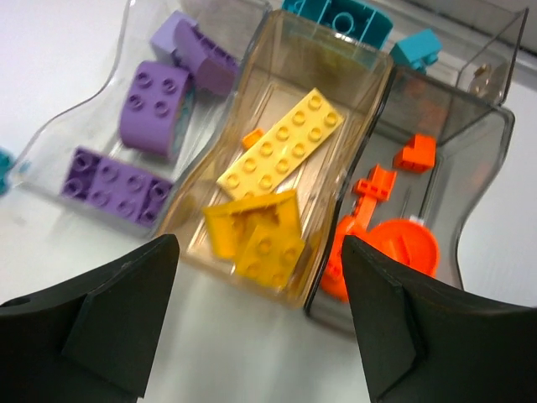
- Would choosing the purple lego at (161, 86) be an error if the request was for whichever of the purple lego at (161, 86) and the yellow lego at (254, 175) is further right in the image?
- Yes.
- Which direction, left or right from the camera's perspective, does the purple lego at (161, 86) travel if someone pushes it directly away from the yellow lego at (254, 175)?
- Left.
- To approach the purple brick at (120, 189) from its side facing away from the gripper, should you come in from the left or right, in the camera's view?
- Left.
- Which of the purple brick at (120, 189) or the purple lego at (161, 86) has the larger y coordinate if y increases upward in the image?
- The purple lego.
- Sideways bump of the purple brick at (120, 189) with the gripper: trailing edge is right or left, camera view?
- Right.
